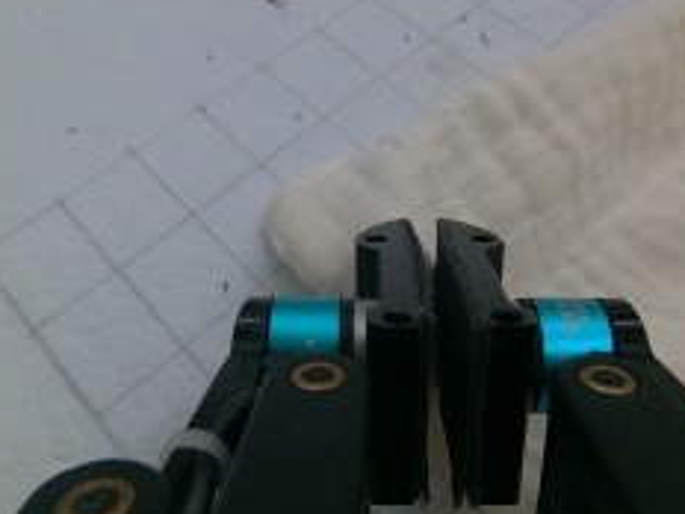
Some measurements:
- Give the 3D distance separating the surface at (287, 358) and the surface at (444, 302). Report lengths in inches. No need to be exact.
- approx. 1 in
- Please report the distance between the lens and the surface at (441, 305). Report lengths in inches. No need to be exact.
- approx. 4 in
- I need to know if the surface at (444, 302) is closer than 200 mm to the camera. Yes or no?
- yes
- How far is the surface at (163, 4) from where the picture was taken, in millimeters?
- approx. 177 mm
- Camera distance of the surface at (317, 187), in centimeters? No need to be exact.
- approx. 13 cm
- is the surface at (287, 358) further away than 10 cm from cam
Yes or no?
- no
